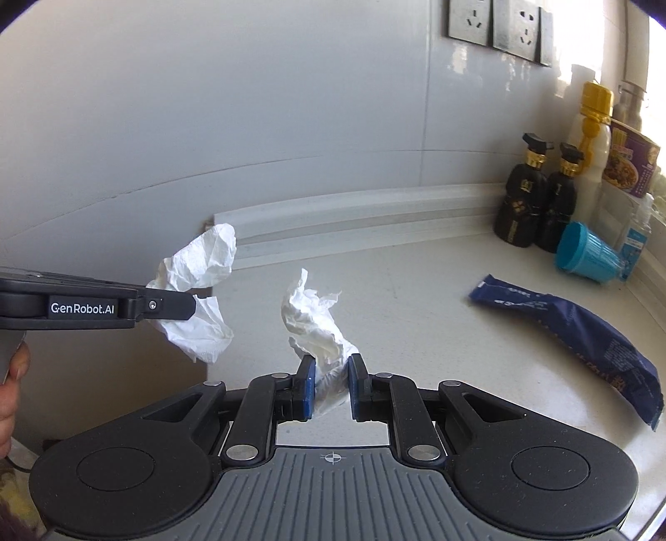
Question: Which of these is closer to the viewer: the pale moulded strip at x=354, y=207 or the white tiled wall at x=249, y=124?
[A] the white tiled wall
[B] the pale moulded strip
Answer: A

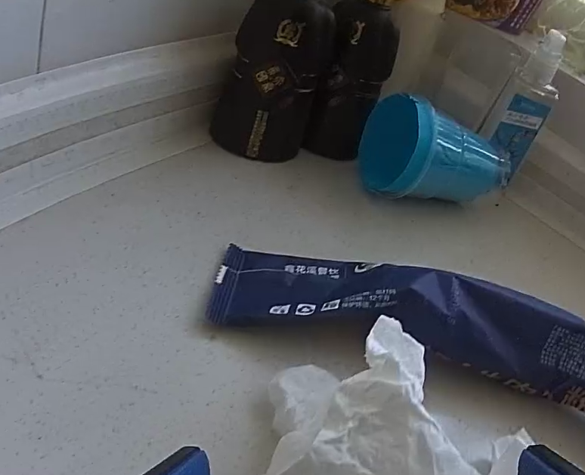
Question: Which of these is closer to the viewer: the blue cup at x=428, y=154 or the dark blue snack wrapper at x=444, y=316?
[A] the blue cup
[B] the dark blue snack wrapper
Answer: B

